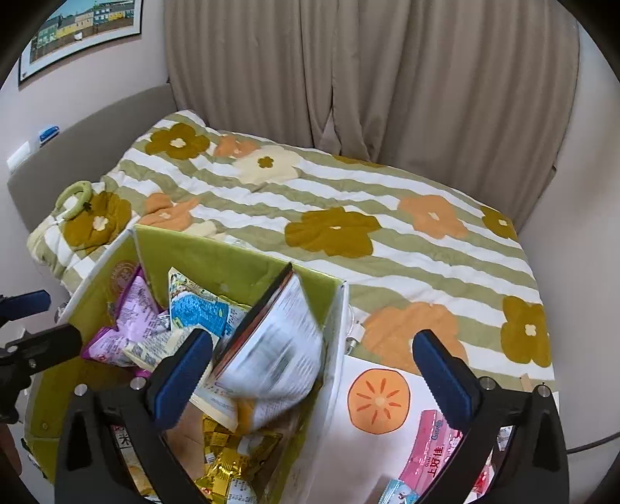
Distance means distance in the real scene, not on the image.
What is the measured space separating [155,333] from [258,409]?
0.404ft

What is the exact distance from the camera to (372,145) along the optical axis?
40.99 inches

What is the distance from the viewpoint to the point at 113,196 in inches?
24.58

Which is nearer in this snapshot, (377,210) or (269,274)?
(269,274)

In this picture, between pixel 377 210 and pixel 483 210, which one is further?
pixel 483 210

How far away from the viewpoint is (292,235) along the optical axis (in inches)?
25.82

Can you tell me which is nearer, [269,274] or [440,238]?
[269,274]

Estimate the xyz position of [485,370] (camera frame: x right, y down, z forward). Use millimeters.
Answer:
(427, 260, 421)

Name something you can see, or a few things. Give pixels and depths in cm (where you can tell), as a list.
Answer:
- red bag [271,349]: 14.4 cm
- green box [232,267]: 22.7 cm
- pink packet [430,457]

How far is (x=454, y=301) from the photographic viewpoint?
0.557 metres

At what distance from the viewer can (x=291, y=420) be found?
20.4cm

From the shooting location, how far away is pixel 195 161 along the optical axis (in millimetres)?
841

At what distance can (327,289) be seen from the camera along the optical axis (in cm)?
20.8

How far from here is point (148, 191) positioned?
2.203 ft

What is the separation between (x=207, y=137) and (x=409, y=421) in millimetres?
1237

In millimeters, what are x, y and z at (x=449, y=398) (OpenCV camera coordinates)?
(51, 50, 67)

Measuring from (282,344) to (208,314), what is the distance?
7.9 cm

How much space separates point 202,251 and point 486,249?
0.903 m
